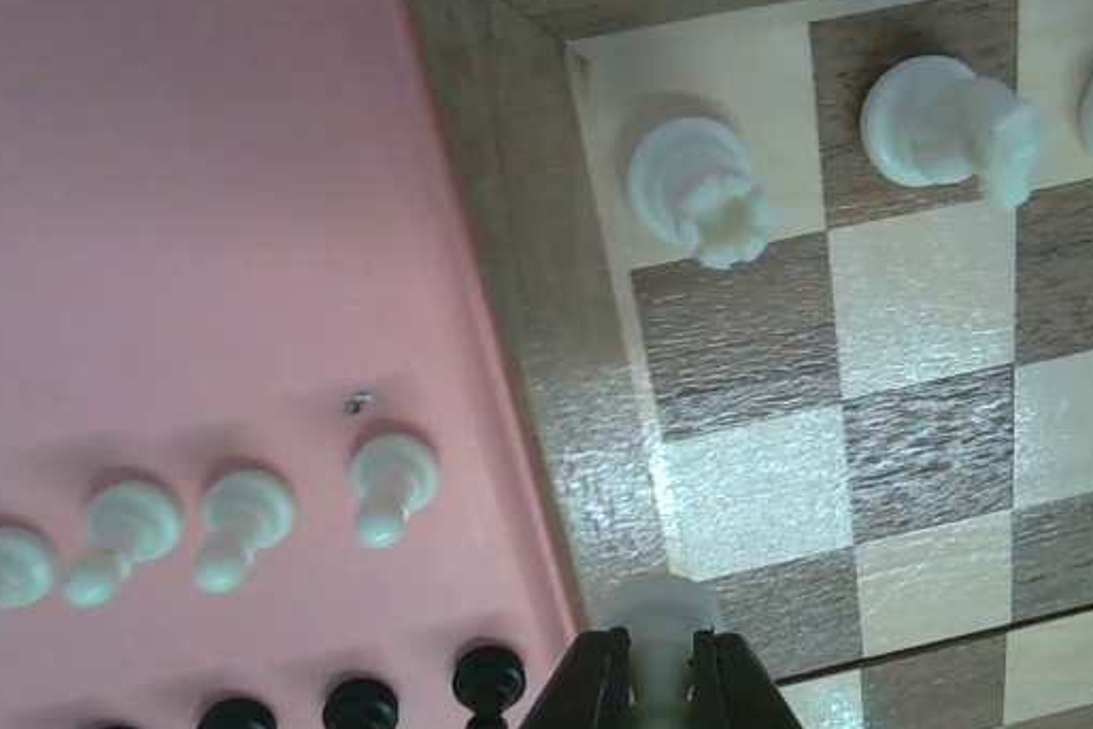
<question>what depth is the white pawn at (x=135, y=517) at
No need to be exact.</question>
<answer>15 centimeters.</answer>
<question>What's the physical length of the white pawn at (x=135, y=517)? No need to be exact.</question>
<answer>2 centimeters.</answer>
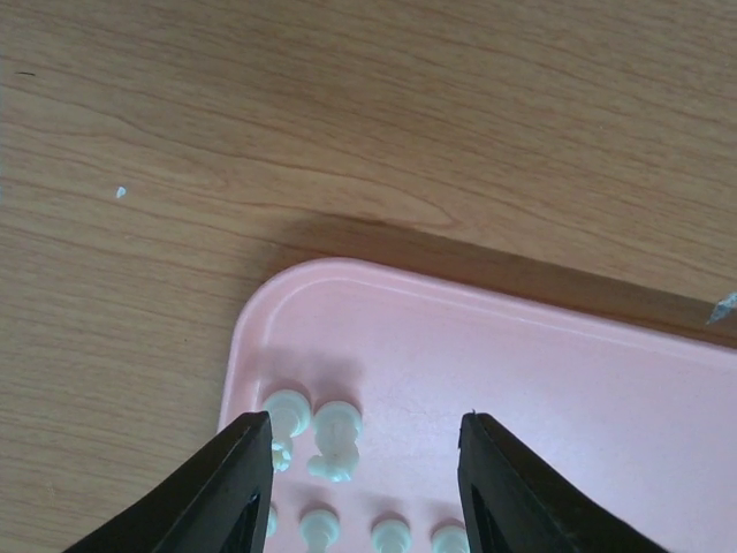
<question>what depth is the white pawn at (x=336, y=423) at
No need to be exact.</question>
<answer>16 centimeters.</answer>
